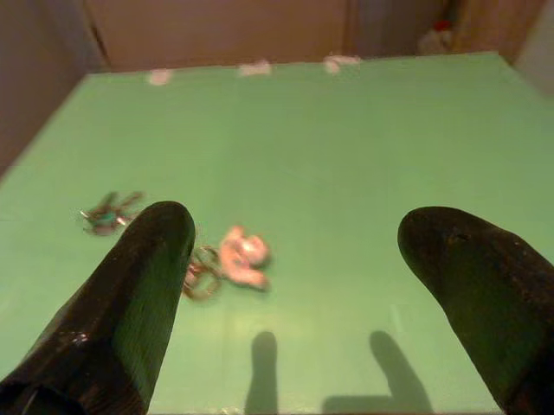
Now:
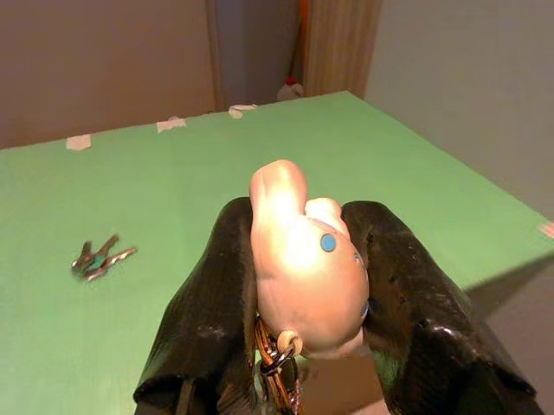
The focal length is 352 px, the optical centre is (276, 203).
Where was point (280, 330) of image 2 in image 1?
moved
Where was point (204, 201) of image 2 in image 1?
[250, 170]
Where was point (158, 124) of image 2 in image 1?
[241, 68]
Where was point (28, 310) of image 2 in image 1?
[33, 252]
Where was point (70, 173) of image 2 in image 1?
[134, 110]
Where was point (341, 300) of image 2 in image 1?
moved
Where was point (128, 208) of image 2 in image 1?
[168, 161]
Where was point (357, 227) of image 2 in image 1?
on the gripper
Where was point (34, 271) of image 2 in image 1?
[56, 210]
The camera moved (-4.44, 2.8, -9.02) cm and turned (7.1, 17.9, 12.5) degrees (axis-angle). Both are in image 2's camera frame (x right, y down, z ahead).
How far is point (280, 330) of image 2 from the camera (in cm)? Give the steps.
Match in image 1: it moved, so can't triangulate
Depth by eye ≈ 7.2 cm
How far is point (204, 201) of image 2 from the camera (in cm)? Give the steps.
Match in image 1: (250, 170)
Lens distortion: small
Without the rotation = (250, 170) rotated by (-7.1, -17.9, -12.5) degrees = (132, 232)
Disparity in x = 132 − 204 = -72 px
Pixels from centre = 132 − 276 = -144 px
Depth = (focal length × move right − pixels from centre × move ahead) / disparity = (352 × (-4.44) − (-144) × (-9.02)) / (-72) = (-1562.88 − 1298.88) / (-72) = -2861.76 / (-72) = 39.7 cm
